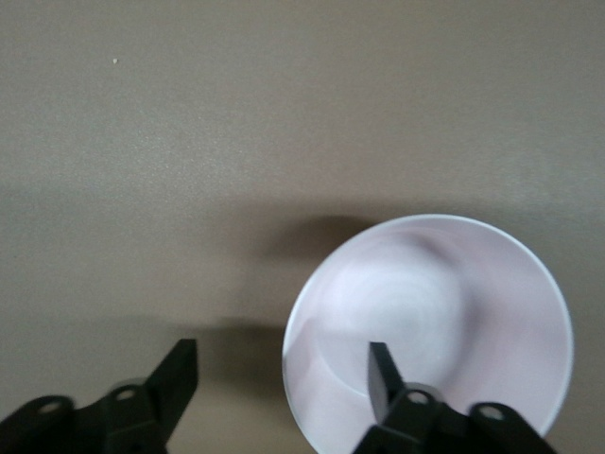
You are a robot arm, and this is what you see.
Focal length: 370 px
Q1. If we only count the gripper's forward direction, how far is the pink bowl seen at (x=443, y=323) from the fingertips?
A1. 2.6 centimetres forward.

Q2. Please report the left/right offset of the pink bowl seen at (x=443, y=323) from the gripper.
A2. Should be 8.2 centimetres to the right.

